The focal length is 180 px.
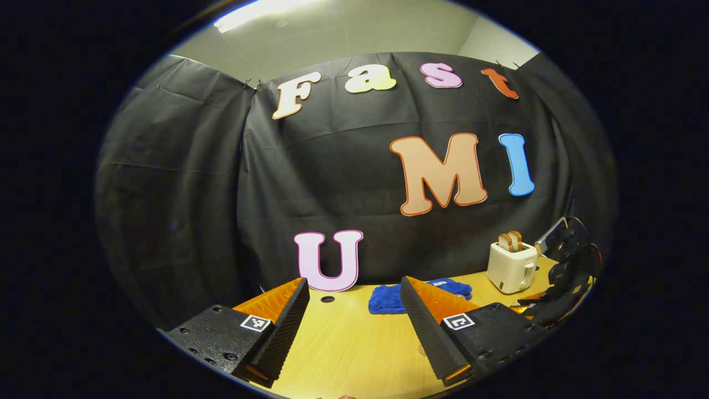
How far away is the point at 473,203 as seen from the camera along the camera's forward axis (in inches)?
21.09

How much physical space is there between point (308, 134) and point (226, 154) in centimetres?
44.2

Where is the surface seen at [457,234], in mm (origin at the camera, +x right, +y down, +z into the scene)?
(373, 130, 554)

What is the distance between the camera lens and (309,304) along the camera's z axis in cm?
50.1

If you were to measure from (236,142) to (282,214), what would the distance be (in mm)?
531

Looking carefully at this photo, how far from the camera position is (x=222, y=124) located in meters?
0.65

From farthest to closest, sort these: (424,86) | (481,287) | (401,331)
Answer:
1. (424,86)
2. (481,287)
3. (401,331)

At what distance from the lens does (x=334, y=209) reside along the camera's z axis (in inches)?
25.93

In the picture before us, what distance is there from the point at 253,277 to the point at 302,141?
2.588 feet

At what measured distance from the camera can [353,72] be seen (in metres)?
0.73

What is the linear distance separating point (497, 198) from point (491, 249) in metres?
0.22

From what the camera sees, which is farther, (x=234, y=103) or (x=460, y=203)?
(x=234, y=103)

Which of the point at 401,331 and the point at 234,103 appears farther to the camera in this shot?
the point at 234,103

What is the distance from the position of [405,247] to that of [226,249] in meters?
0.77

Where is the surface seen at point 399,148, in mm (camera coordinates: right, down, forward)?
(154, -211, 575)

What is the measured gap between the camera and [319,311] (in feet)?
1.51

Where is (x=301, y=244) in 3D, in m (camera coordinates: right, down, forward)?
(-0.213, 0.190, 0.663)

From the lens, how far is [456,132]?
1.795ft

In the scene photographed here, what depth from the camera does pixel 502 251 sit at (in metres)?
0.39

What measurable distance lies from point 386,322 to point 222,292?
28.33 inches

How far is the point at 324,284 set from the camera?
60.8 centimetres

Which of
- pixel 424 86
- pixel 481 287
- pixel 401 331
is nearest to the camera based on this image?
pixel 401 331

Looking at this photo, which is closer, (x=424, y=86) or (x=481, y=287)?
(x=481, y=287)
